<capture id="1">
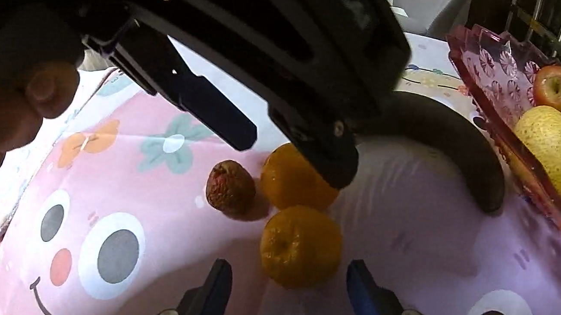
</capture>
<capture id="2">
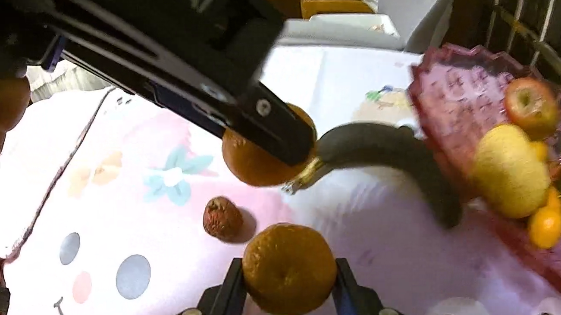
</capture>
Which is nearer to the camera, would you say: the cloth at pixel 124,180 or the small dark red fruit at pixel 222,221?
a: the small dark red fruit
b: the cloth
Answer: a: the small dark red fruit
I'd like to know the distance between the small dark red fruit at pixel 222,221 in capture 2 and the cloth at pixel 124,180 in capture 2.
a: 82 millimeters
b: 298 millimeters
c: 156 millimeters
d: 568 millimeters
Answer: c: 156 millimeters
